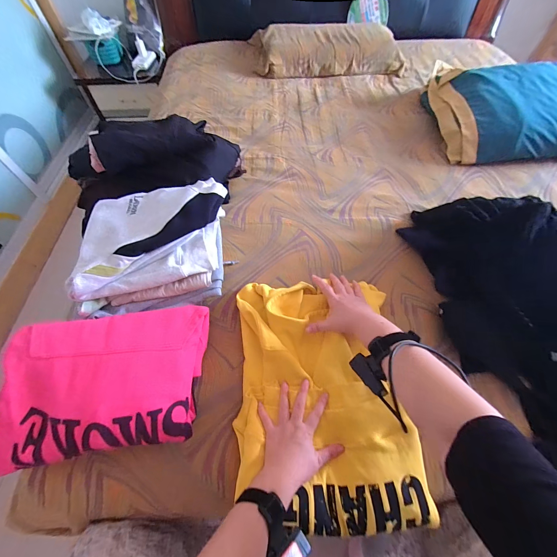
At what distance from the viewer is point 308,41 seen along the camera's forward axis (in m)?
1.216

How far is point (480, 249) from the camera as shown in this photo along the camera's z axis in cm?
53.9

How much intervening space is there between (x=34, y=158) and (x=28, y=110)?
23.5 centimetres

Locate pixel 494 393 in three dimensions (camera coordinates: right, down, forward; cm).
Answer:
(42.4, 22.7, 51.4)

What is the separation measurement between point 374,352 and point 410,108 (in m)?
1.134

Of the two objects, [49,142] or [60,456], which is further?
[49,142]

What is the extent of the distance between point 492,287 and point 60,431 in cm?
82.5

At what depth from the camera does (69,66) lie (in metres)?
1.542

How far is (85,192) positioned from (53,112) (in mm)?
1259

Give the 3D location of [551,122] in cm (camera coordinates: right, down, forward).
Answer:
(86.8, -49.6, 83.2)

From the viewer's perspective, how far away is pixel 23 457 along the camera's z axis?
41.2 centimetres

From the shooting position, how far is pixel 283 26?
1.342 m

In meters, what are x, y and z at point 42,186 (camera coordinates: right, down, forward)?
(-1.227, -0.480, 1.363)

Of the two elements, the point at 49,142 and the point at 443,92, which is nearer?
the point at 443,92

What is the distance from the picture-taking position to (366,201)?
0.798 metres

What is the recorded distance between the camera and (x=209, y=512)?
441 mm

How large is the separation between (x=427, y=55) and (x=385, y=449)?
1.757 m

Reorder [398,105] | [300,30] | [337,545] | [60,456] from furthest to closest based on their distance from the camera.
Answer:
[300,30] → [398,105] → [337,545] → [60,456]

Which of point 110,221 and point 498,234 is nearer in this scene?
point 498,234

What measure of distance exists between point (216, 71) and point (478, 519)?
164.6cm

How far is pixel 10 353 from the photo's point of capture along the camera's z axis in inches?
18.01

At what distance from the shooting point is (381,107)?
1.102 m

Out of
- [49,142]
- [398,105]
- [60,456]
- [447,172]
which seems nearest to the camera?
[60,456]
